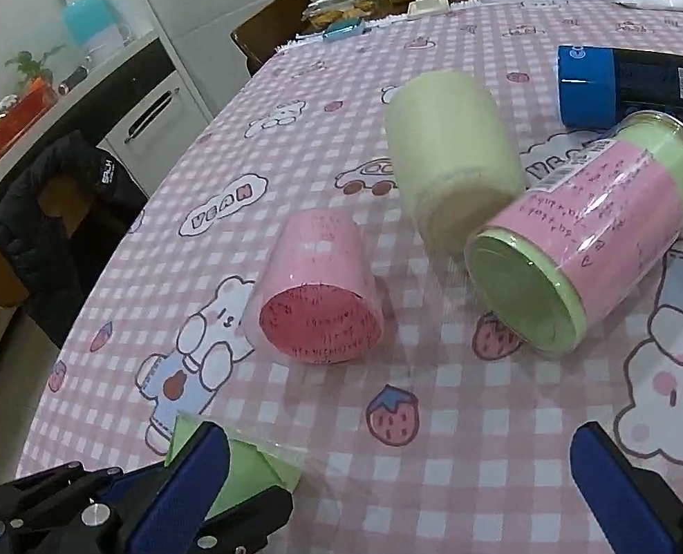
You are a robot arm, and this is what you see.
lens-to-spot at (56, 432) distance (millimetres) = 284
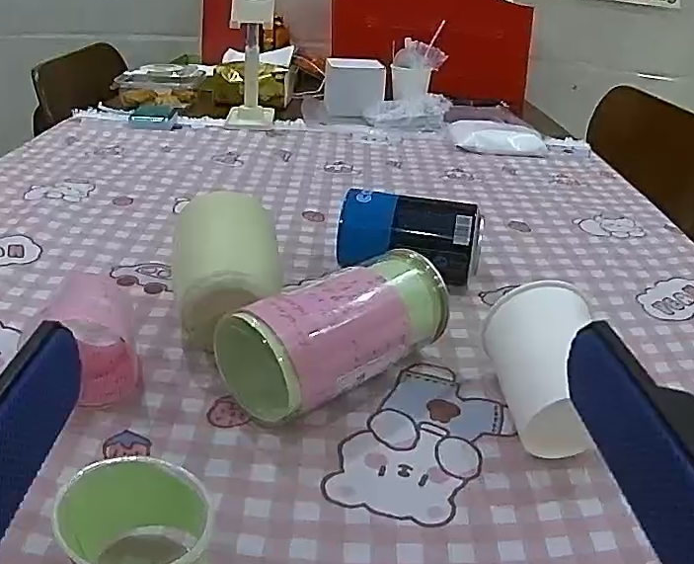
lens-to-spot at (661, 226) distance (millimetres) = 627
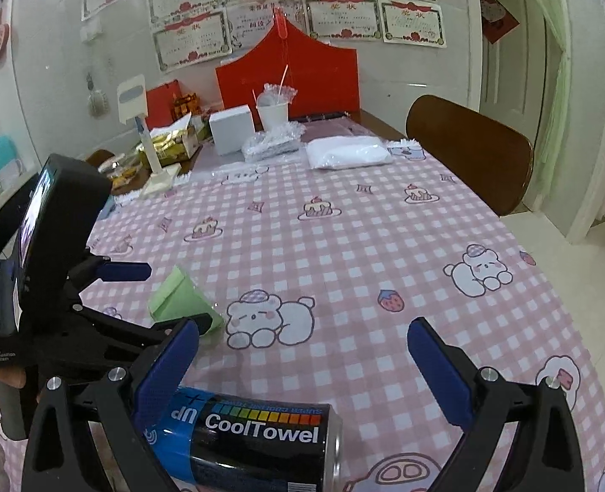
lens-to-spot at (270, 197) distance (millimetres) = 372
